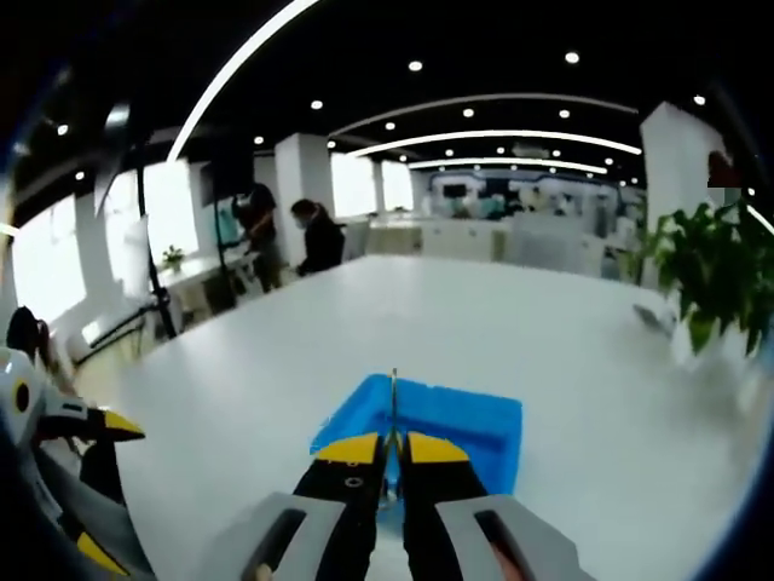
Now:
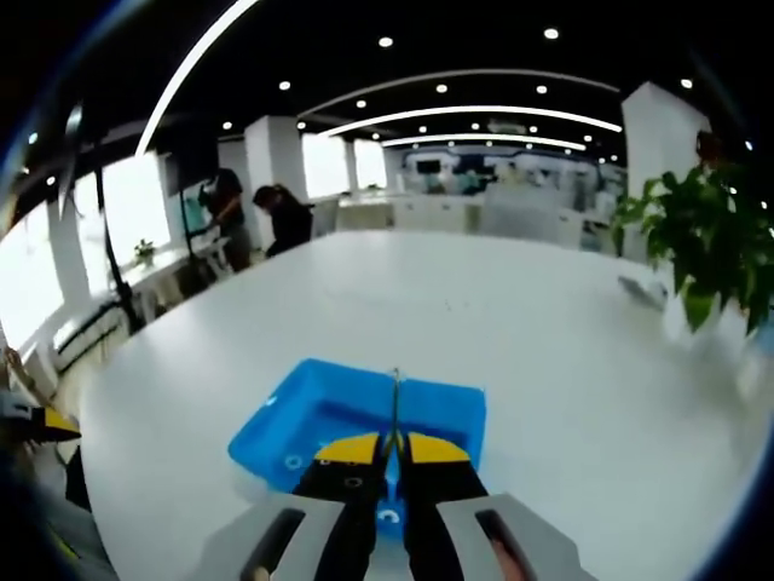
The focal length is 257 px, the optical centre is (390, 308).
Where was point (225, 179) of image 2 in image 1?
[260, 194]
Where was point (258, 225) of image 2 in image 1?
[288, 242]
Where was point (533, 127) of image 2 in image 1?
[557, 151]
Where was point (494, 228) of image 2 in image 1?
[518, 255]
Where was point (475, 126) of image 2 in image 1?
[501, 150]
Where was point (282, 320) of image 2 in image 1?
[331, 336]
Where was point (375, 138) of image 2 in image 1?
[402, 160]
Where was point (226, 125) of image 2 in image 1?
[258, 139]
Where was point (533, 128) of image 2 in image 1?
[557, 152]
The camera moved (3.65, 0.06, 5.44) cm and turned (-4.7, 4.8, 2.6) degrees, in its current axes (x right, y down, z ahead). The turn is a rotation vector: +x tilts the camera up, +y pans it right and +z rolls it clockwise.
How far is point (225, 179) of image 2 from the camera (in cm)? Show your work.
In image 1: (260, 194)
Lens distortion: too large to triangulate
Depth by eye ~ 176.2 cm
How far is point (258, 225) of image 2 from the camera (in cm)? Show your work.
In image 1: (288, 242)
Lens distortion: too large to triangulate
Depth by eye ~ 361.8 cm
